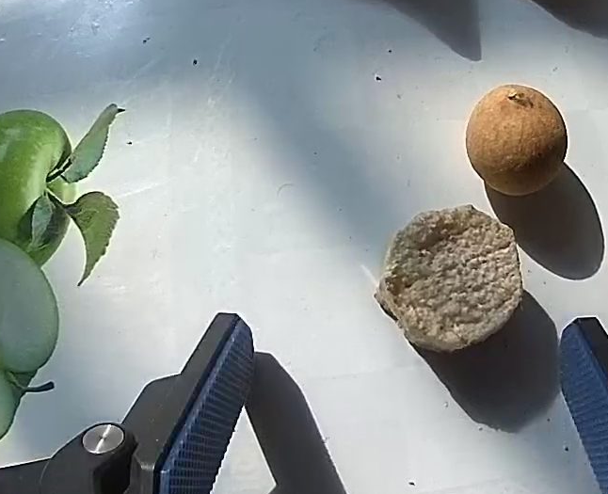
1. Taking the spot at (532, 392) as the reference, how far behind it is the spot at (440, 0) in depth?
2.4 cm.
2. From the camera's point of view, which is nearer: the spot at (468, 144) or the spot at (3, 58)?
The spot at (468, 144).
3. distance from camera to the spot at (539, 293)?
13.0 cm.
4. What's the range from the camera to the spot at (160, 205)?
14.2 cm.
